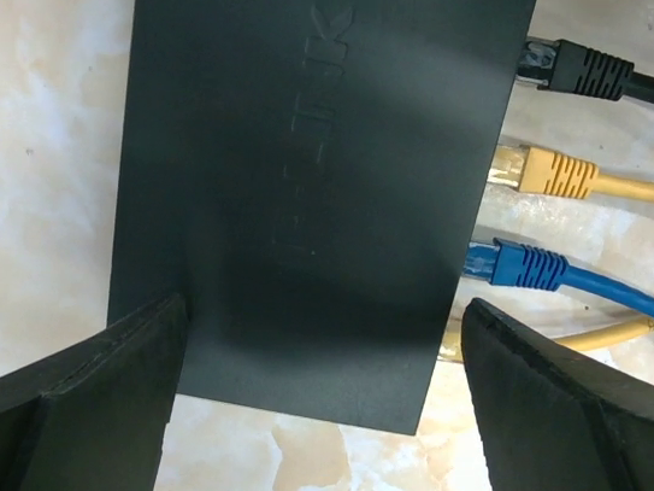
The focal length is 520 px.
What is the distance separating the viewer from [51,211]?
0.561 feet

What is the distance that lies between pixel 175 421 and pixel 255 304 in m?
0.073

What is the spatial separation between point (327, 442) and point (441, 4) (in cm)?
15.2

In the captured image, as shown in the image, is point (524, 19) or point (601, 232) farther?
point (601, 232)

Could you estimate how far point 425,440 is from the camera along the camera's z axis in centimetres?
19.5

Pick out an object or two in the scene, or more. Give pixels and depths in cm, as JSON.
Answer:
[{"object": "flat black switch box", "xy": [306, 136], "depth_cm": 13.9}, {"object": "black plug", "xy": [577, 70], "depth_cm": 14.2}, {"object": "blue plug", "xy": [517, 266], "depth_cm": 15.9}, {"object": "yellow plug", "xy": [553, 175], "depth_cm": 15.1}]

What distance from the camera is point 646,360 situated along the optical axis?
7.30 inches

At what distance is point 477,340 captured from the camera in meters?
0.133

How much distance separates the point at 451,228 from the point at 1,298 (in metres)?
0.154

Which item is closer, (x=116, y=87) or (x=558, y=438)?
(x=558, y=438)

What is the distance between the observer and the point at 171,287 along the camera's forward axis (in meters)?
0.150

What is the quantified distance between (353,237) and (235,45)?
0.059 m

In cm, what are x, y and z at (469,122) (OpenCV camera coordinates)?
(3.8, -3.3, 13.9)

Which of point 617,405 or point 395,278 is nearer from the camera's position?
point 617,405

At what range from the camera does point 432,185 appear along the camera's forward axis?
0.144 meters

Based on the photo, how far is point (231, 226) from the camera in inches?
5.72

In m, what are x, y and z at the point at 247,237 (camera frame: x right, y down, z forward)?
(-0.022, -0.002, 0.146)

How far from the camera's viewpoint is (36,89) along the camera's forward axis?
160 millimetres
